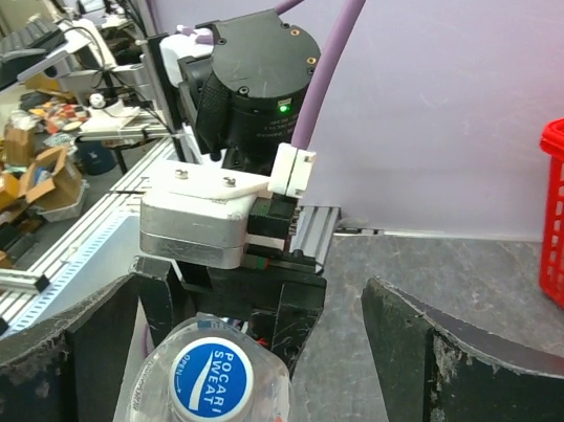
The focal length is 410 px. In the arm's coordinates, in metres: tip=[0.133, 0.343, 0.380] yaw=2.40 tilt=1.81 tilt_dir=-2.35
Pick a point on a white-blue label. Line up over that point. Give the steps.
White-blue label: at (211, 374)
Spot straight below the gripper: below the image
Gap right in the image ≈ -0.017 m
Gap up in the image ≈ -0.021 m (measured parallel to the ground, though from here the point appears above the landing spot)
Image right, in the arm's axes = (cos(yaw), sin(yaw)) = (cos(2.40), sin(2.40)) = (-0.737, 0.675)
Image up, in the arm's axes = (-sin(yaw), cos(yaw)) = (-0.675, -0.737)
Move = gap right × image right + gap up × image up = -0.017 × (-0.737, 0.675) + (-0.021) × (-0.675, -0.737) = (0.027, 0.004) m
New position = tip + move = (0.133, 0.343) + (0.027, 0.004) = (0.160, 0.347) m
Distance to move = √(0.027² + 0.004²) = 0.027 m
Lined up before the move (within 0.02 m)? 0.027 ≥ 0.02, so no
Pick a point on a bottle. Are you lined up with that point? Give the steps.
Bottle: at (209, 408)
Spot straight below the gripper: below the image
Gap right in the image ≈ -0.018 m
Gap up in the image ≈ -0.032 m (measured parallel to the ground, though from here the point appears above the landing spot)
Image right, in the arm's axes = (cos(yaw), sin(yaw)) = (cos(2.40), sin(2.40)) = (-0.737, 0.675)
Image up, in the arm's axes = (-sin(yaw), cos(yaw)) = (-0.675, -0.737)
Move = gap right × image right + gap up × image up = -0.018 × (-0.737, 0.675) + (-0.032) × (-0.675, -0.737) = (0.035, 0.011) m
New position = tip + move = (0.133, 0.343) + (0.035, 0.011) = (0.168, 0.354) m
Distance to move = √(0.035² + 0.011²) = 0.037 m
Lined up (within 0.02 m)? 0.037 ≥ 0.02, so no
